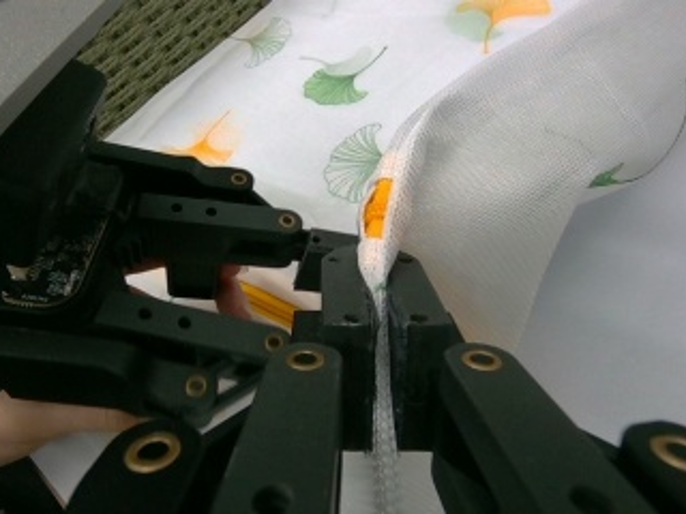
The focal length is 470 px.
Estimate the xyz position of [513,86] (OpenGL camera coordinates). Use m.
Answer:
(0.054, 0.054, -0.148)

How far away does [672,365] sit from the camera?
148 millimetres

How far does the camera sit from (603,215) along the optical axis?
0.19m

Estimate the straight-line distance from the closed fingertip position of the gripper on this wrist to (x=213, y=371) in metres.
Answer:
0.05

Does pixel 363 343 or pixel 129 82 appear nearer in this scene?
pixel 363 343

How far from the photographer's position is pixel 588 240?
182 mm

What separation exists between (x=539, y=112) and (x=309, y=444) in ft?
0.45

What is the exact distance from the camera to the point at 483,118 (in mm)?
143

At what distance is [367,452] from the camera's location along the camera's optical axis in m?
0.08

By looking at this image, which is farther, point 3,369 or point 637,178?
point 637,178

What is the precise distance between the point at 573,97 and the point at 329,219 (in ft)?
0.38

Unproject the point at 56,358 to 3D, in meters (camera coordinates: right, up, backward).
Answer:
(-0.069, -0.025, -0.110)

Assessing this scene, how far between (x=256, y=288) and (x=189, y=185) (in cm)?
7.3

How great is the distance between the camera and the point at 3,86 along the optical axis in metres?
0.08

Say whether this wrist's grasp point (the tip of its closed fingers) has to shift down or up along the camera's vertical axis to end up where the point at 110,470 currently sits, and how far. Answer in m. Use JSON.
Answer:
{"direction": "down", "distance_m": 0.018}

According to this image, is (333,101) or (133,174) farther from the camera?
(333,101)

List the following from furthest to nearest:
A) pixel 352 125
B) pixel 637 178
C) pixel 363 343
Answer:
pixel 352 125 > pixel 637 178 > pixel 363 343

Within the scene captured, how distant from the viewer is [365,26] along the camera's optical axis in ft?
1.08

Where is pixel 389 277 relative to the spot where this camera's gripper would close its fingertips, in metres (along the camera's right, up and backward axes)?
(0.004, 0.002, 0.018)

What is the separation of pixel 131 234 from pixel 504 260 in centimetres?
11.7

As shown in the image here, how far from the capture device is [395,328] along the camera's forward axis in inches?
3.19

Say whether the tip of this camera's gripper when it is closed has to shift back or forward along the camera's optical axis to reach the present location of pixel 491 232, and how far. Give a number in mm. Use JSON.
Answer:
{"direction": "forward", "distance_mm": 29}

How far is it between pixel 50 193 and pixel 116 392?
0.174 feet

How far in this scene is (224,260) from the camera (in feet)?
0.51

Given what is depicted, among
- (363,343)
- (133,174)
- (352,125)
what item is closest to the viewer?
(363,343)

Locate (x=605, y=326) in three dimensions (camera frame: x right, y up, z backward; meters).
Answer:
(0.089, -0.024, -0.161)

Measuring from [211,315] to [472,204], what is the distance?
81 millimetres
